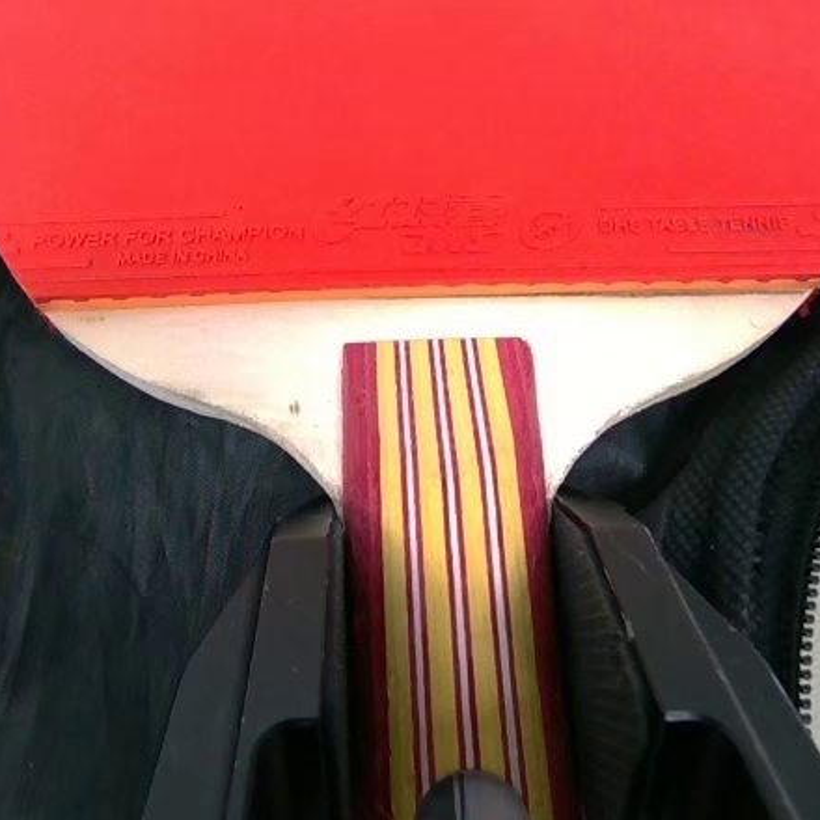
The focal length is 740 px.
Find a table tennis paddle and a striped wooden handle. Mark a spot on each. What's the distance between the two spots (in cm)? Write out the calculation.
Table tennis paddle: pixel (418, 241), depth ~ 10.4 cm
Striped wooden handle: pixel (446, 504), depth ~ 8.8 cm
Difference across the image ~ 3.6 cm
Depth difference = 10.4 - 8.8 = 1.6 cm
Straight-line distance = sqrt(difference across the image**2 + depth difference**2) = sqrt(3.6**2 + 1.6**2) = 3.9 cm
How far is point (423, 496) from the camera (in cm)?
8.8
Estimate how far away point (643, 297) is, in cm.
10.5
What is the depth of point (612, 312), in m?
0.104
